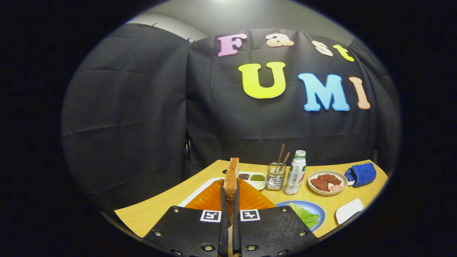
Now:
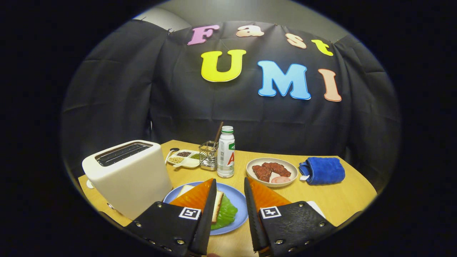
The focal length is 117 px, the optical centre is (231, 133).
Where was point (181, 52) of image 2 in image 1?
[213, 65]
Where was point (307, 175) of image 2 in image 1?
[353, 181]
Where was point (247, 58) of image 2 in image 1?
[285, 70]
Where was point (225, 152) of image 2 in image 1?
[298, 174]
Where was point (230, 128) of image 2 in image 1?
[303, 153]
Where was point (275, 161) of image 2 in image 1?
[327, 173]
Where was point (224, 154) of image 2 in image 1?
[297, 176]
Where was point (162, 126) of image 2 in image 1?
[204, 146]
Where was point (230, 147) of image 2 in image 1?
[303, 169]
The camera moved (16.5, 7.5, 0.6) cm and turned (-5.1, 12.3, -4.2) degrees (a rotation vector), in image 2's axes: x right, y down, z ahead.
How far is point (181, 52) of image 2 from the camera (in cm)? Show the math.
Same point in image 1: (213, 65)
Lens distortion: too large to triangulate
Estimated depth: about 67.2 cm
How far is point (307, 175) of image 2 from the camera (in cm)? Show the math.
Same point in image 1: (353, 181)
Lens distortion: too large to triangulate
Estimated depth: about 35.3 cm
